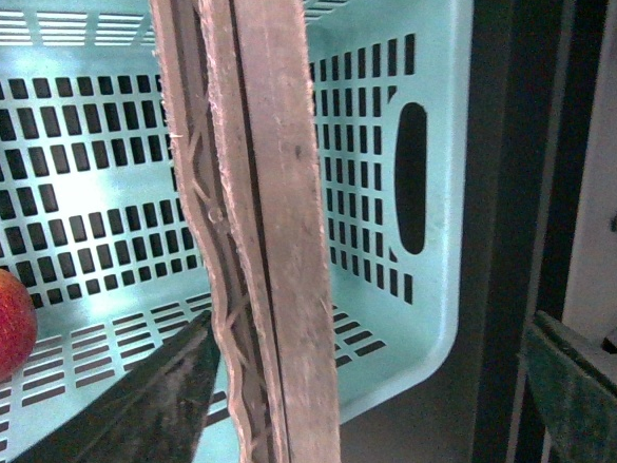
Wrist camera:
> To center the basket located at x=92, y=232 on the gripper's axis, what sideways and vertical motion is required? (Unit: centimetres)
You'd move 19 centimetres to the left and 9 centimetres down.
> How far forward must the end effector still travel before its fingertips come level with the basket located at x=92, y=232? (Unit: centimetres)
About 20 centimetres, forward only.
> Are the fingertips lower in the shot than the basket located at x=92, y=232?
Yes.
